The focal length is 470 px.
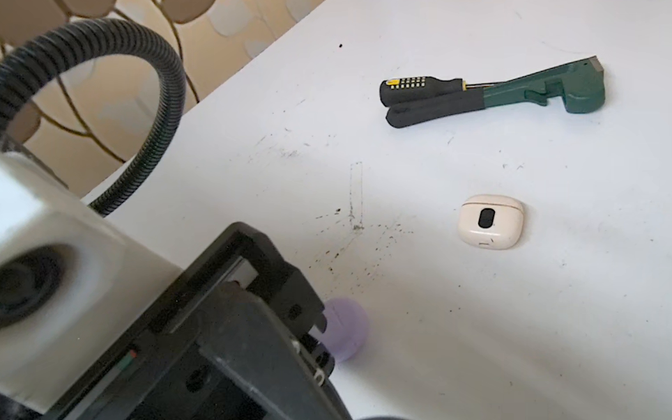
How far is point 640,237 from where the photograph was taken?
0.326 m

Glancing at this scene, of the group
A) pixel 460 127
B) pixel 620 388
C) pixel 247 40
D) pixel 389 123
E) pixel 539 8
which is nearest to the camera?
pixel 620 388

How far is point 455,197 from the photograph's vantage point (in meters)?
0.419

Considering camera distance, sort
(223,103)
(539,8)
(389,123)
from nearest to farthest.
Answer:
(389,123), (539,8), (223,103)

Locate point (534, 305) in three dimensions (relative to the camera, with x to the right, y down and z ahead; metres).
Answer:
(0.149, 0.067, 0.328)

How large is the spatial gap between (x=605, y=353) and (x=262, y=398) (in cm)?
25.6

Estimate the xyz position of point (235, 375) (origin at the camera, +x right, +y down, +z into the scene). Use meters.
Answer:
(-0.027, 0.044, 0.140)

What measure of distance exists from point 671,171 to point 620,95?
105mm

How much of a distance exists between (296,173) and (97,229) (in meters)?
0.418

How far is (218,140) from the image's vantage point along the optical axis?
60.9 centimetres

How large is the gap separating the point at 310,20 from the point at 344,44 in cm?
9.9

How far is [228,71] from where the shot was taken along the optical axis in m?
0.769

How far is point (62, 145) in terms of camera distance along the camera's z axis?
66.9cm

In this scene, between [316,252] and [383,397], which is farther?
[316,252]

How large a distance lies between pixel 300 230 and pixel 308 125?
14.8 centimetres

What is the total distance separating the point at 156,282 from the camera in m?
0.162

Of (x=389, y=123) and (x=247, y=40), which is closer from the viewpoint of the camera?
(x=389, y=123)

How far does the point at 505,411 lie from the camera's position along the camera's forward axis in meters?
0.292

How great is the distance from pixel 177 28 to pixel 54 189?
661mm

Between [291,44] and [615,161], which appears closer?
[615,161]

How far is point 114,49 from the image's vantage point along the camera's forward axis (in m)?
0.148

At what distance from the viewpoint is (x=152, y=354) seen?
0.151 meters

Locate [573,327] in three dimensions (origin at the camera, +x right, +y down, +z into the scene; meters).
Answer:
(0.169, 0.079, 0.307)
